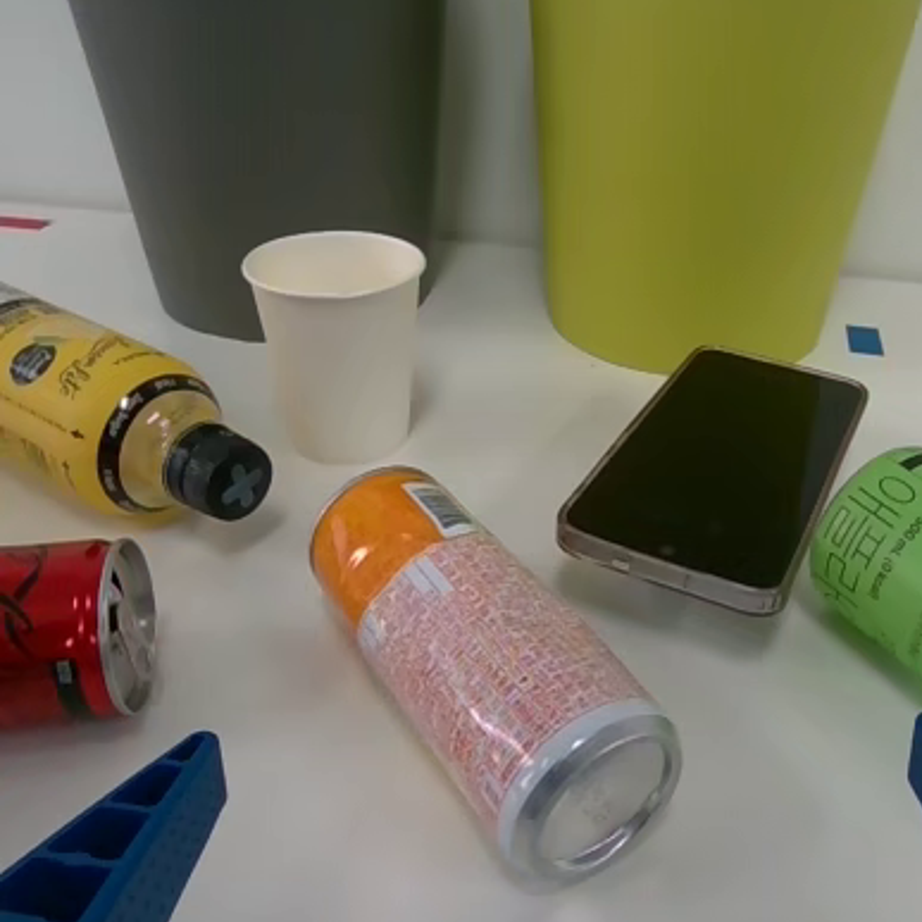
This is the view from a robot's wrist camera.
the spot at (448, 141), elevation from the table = 6.7 cm
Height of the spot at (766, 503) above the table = 3.9 cm
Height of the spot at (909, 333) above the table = 0.0 cm
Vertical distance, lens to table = 22.2 cm
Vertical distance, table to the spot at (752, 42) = 16.3 cm
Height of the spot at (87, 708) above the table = 1.6 cm
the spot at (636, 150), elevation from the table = 11.3 cm
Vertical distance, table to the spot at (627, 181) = 9.8 cm
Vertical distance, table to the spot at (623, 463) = 4.1 cm
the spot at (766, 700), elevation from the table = 0.0 cm
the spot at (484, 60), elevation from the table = 11.7 cm
